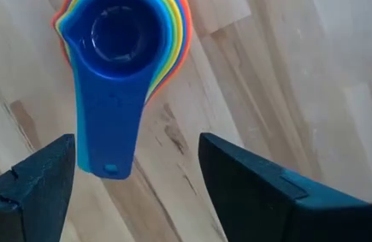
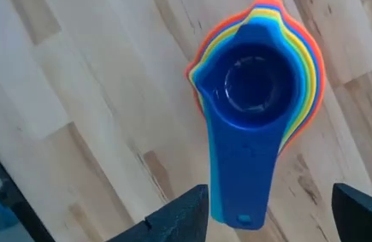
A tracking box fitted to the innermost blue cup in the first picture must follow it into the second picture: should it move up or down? down
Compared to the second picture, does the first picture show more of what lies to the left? no
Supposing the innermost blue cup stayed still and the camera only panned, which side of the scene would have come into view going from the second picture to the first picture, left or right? right
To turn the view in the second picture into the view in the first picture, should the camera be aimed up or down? down
